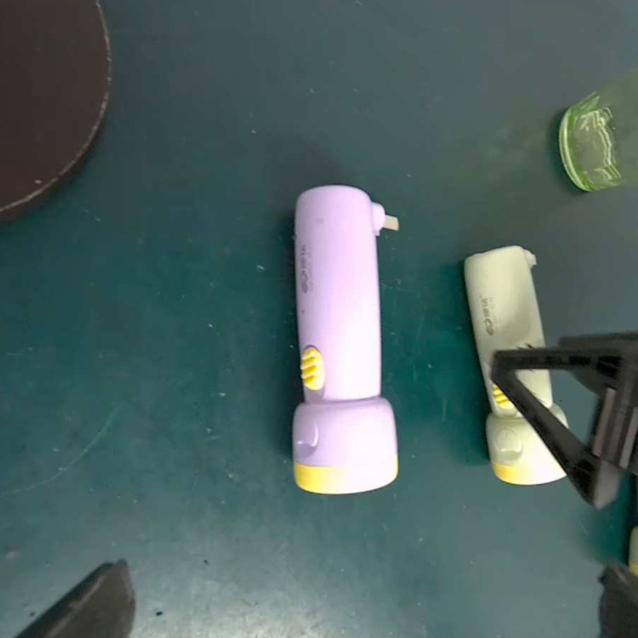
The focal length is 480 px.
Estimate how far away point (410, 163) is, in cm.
26.5
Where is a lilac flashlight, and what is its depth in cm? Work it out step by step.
Position in the image: (341, 333)
Opposite edges: (338, 185), (346, 493)
Apparent size = √((346 - 338)² + (493 - 185)²) = 308 px
Physical size ≈ 12.0 cm
Distance = focal length · physical size / apparent size = 480 · 12.0 / 308 = 18.7 cm
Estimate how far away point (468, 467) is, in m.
0.28
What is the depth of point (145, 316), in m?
0.19
